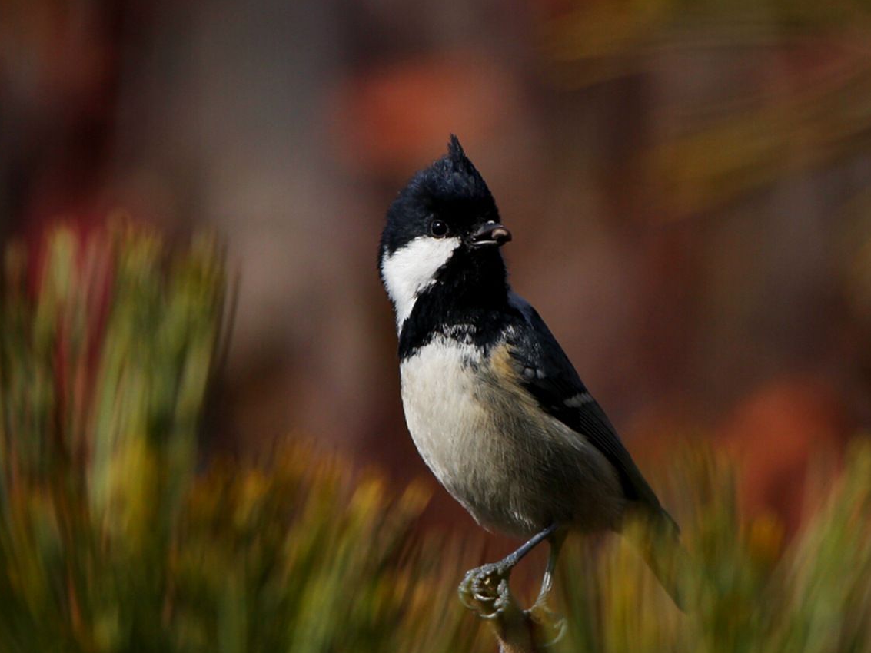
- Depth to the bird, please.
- about 342 mm
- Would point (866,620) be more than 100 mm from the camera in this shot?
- yes
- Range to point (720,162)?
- about 289 mm
